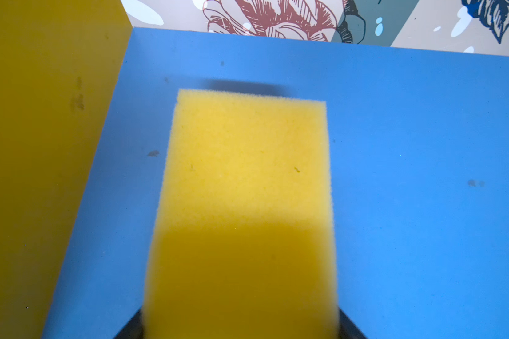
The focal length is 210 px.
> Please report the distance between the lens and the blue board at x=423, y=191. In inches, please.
roughly 4.6 inches
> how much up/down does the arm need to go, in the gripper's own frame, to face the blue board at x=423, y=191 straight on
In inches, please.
up by 1.2 inches
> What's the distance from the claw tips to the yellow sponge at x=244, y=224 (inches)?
roughly 1.5 inches
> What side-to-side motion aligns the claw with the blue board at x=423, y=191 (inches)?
right by 4.2 inches
